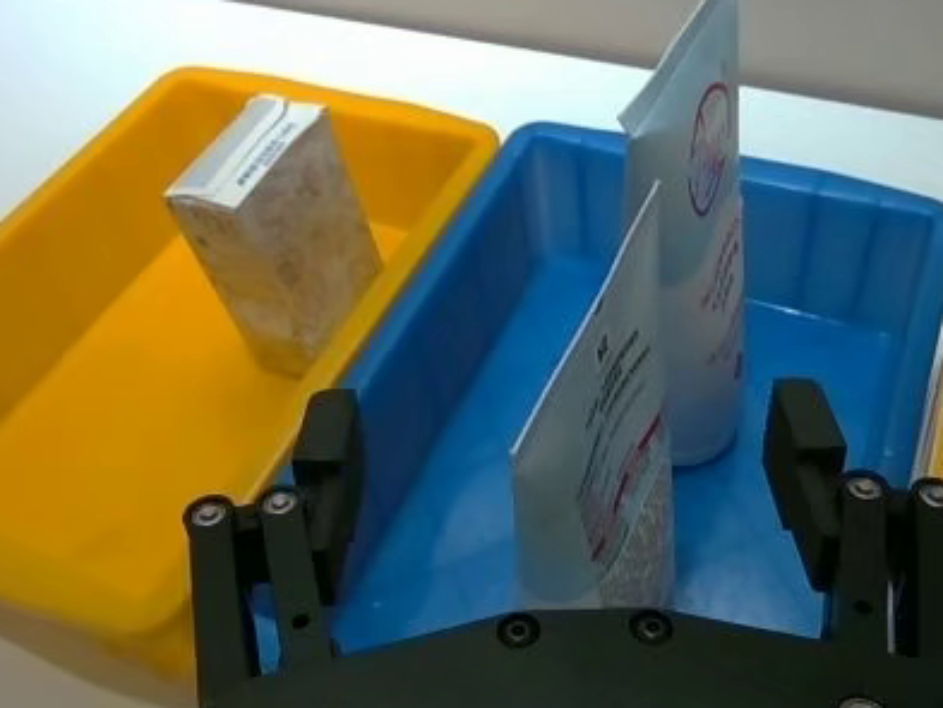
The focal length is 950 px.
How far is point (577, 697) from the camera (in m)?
0.111
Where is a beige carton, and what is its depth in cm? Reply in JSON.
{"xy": [267, 229], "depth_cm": 34.5}
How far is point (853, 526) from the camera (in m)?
0.151
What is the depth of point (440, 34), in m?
0.591
